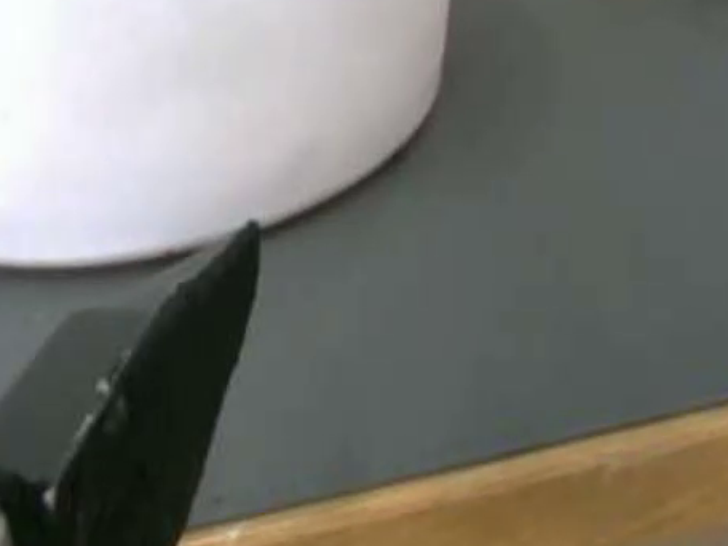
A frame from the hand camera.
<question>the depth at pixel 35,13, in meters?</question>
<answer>0.171</answer>
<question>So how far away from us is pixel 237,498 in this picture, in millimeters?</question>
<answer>154</answer>
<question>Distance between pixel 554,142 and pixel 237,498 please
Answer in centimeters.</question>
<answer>13.8</answer>
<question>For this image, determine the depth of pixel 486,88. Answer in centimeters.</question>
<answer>27.3</answer>
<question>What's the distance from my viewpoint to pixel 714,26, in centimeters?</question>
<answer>30.0</answer>
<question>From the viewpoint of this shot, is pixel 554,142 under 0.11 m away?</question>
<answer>Nope.</answer>
